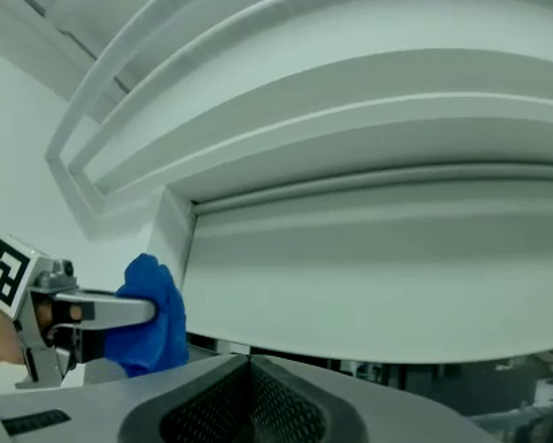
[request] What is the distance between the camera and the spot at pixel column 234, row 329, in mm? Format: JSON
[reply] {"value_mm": 648}
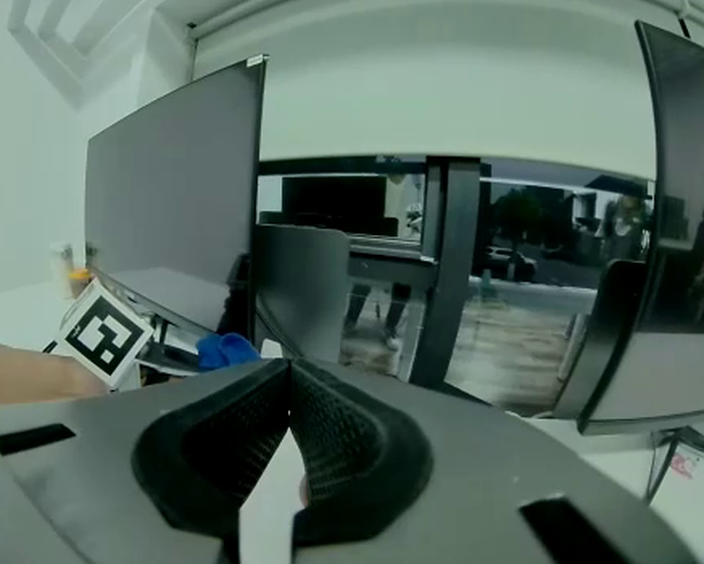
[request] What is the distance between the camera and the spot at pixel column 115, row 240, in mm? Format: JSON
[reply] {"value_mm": 348}
